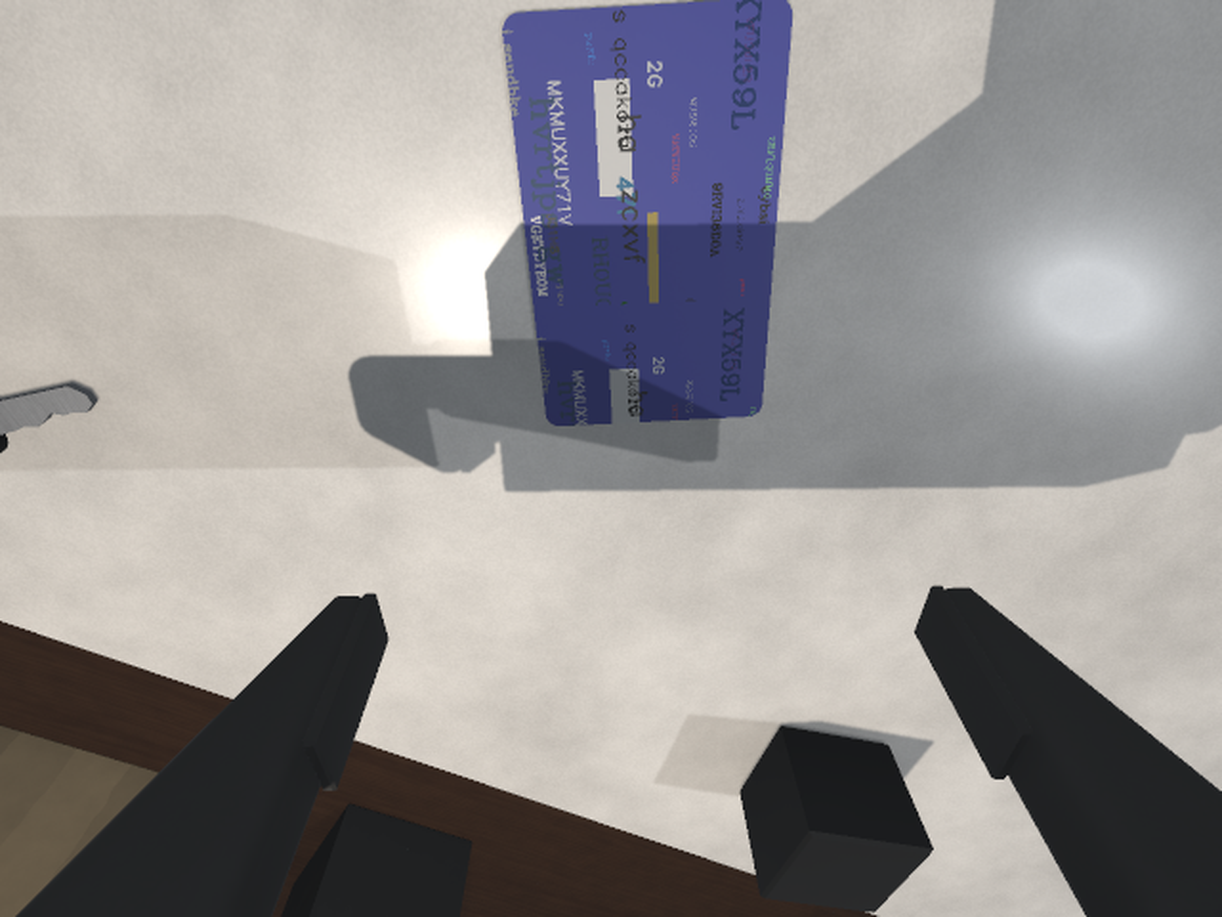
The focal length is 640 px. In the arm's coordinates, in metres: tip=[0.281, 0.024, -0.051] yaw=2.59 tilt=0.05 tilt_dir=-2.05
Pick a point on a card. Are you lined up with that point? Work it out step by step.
Card: pixel (650, 203)
Spot straight below the gripper: (640, 481)
Gap right in the image ~ 0.001 m
Gap up in the image ~ 0.070 m
Image right, in the arm's axes = (cos(yaw), sin(yaw)) = (cos(2.59), sin(2.59)) = (-0.852, 0.524)
Image up, in the arm's axes = (-sin(yaw), cos(yaw)) = (-0.524, -0.852)
Move = gap right * image right + gap up * image up = 0.001 * (-0.852, 0.524) + 0.070 * (-0.524, -0.852) = (-0.038, -0.059) m
Goal = tip + move = (0.281, 0.024) + (-0.038, -0.059) = (0.243, -0.035) m
Distance to move = sqrt((-0.038)**2 + (-0.059)**2) = 0.070 m
Lined up (within 0.02 m)? 0.070 >= 0.02, so no
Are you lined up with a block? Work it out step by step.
Block: pixel (831, 822)
Spot straight below the gripper: (640, 481)
Gap right in the image ~ 0.058 m
Gap up in the image ~ -0.103 m
Image right, in the arm's axes = (cos(yaw), sin(yaw)) = (cos(2.59), sin(2.59)) = (-0.852, 0.524)
Image up, in the arm's axes = (-sin(yaw), cos(yaw)) = (-0.524, -0.852)
Move = gap right * image right + gap up * image up = 0.058 * (-0.852, 0.524) + (-0.103) * (-0.524, -0.852) = (0.005, 0.118) m
Goal = tip + move = (0.281, 0.024) + (0.005, 0.118) = (0.286, 0.142) m
Distance to move = sqrt(0.005**2 + 0.118**2) = 0.118 m
Lined up (within 0.02 m)? 0.118 >= 0.02, so no
